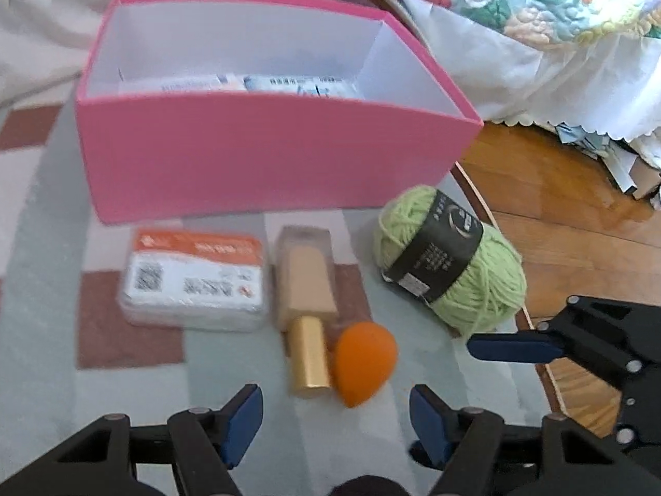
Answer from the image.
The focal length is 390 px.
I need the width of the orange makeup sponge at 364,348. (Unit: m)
0.046 m
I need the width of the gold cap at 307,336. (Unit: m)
0.022 m
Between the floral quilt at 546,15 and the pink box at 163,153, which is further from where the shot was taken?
The floral quilt
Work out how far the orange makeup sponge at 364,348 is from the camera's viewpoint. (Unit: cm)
22.1 cm
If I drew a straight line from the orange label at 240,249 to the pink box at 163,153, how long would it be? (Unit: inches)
3.0 in
